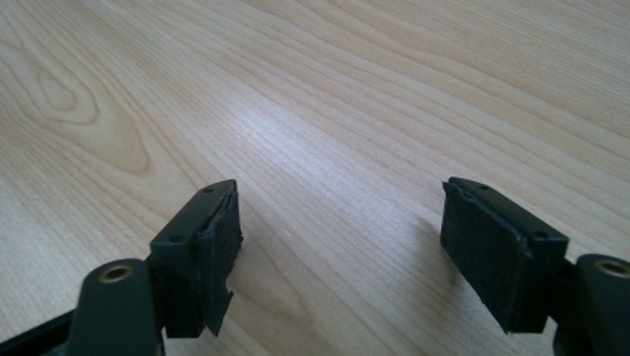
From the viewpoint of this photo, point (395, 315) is 3.6 inches away.
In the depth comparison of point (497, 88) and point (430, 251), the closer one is point (430, 251).
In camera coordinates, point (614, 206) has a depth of 4.3 inches.
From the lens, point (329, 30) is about 6.3 inches away.
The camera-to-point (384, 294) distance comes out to 3.7 inches.
